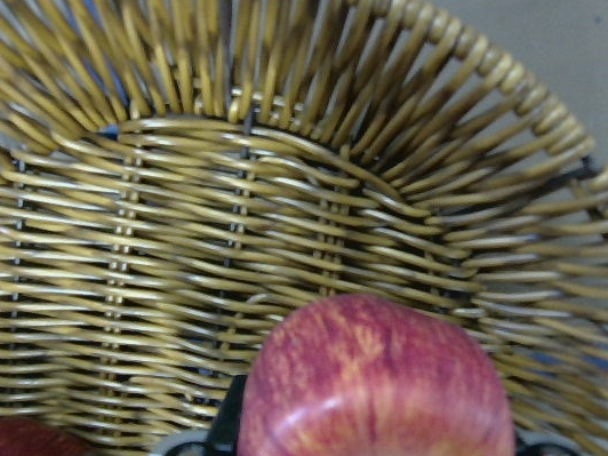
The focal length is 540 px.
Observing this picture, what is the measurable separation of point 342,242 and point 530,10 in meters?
0.083

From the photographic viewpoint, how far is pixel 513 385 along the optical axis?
6.31 inches

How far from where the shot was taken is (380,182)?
0.502 ft

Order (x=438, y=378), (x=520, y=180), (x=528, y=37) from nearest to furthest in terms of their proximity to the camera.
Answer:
(x=438, y=378), (x=520, y=180), (x=528, y=37)

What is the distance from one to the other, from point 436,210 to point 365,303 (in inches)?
1.78

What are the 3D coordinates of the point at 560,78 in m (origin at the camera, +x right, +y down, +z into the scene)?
(0.073, -0.042, 0.151)

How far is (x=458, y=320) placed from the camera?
0.161 metres

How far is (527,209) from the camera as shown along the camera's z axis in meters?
0.133

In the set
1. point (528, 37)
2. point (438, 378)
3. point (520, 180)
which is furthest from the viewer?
point (528, 37)

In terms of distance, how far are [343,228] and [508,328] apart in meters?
0.056

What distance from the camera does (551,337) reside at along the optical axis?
0.149 meters

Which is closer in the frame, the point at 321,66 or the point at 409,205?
the point at 321,66

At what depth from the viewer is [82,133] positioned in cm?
15.0

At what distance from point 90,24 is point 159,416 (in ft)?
0.388

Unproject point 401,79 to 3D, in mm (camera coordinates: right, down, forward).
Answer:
(23, -34, 123)

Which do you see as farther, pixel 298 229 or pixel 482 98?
pixel 298 229

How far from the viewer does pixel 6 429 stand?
14.7 centimetres

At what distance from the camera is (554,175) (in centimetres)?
12.1

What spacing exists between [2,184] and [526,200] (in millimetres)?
143

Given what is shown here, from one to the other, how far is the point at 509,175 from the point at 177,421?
124mm

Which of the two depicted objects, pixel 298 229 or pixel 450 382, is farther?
pixel 298 229

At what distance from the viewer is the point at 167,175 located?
15.5 cm

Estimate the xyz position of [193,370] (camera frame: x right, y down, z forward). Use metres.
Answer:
(-0.035, 0.046, 0.171)
